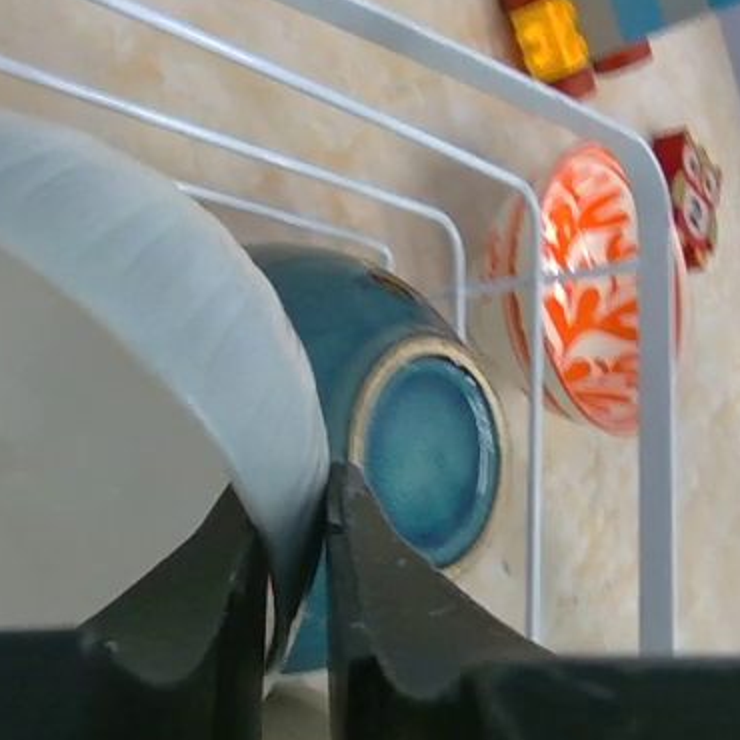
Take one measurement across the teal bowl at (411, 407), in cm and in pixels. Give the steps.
Actual size ~ 8.4 cm
Opposite edges: (345, 255), (465, 556)
Size in pixels = sqrt((465 - 345)**2 + (556 - 255)**2) = 324 px
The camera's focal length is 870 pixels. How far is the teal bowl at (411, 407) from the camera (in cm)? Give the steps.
Distance = focal length * actual size / size in pixels = 870 * 8.4 / 324 = 22.6 cm
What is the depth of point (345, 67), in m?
0.333
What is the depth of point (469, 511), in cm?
21.9
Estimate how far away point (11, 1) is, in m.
0.248
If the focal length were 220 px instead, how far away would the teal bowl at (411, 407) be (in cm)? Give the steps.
Distance = focal length * actual size / size in pixels = 220 * 8.4 / 324 = 5.7 cm
